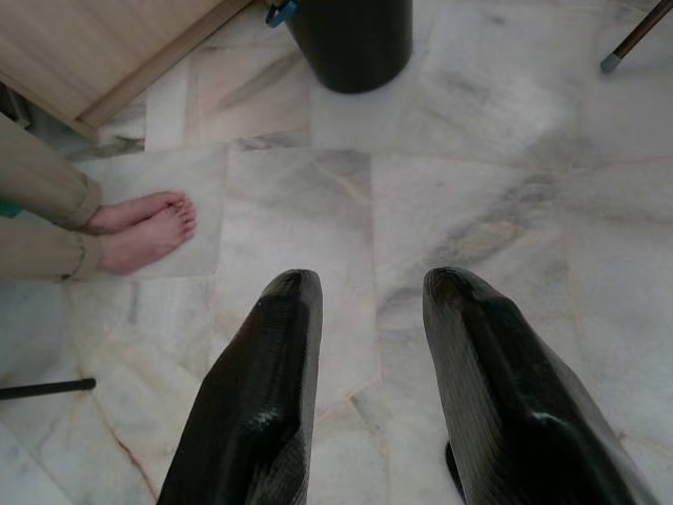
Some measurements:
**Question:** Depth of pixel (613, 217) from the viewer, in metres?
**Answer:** 0.710 m

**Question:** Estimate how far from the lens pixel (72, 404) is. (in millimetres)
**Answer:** 874 mm

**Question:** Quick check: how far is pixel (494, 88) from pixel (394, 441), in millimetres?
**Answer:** 686 mm

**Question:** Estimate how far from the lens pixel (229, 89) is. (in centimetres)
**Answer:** 101.4 cm

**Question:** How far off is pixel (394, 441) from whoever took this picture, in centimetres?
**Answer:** 68.1 cm

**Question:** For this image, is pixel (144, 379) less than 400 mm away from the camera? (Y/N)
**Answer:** N

